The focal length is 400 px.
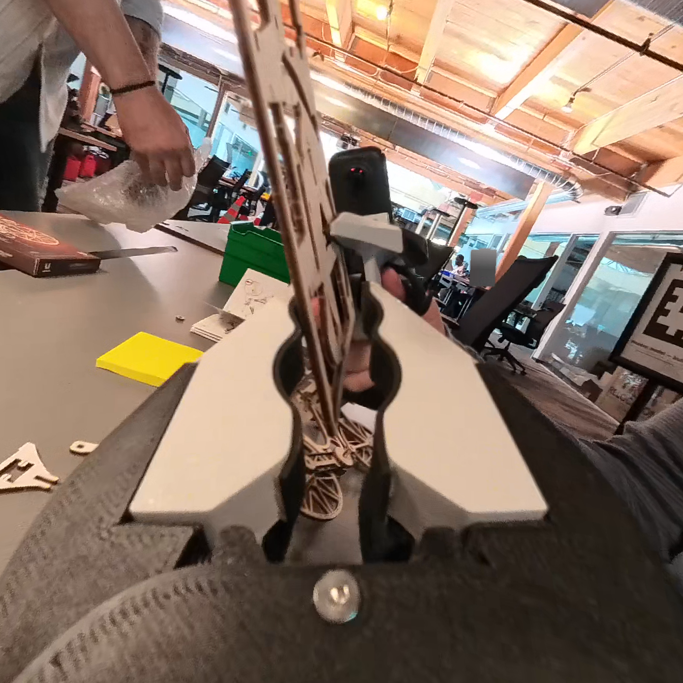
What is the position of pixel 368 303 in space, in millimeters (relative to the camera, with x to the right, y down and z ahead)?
(9, -13, 125)

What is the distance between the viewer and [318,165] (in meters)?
0.15

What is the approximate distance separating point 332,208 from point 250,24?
9.6cm

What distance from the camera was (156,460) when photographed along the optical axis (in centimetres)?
7.2

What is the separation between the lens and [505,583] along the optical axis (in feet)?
0.17

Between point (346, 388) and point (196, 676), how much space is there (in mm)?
226

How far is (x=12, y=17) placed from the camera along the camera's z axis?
1.698 feet

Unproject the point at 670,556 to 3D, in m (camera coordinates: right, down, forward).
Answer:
(0.256, 0.166, 0.315)

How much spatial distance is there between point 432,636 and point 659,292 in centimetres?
125.7

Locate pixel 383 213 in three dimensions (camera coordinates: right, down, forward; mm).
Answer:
(33, -101, 305)

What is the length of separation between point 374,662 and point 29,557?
5.1cm

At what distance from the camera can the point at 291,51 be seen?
12.3cm

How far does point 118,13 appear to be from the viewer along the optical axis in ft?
1.55

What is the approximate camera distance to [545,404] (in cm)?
418.3

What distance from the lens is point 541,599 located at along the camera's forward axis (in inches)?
2.02

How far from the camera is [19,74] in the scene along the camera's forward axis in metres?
0.56
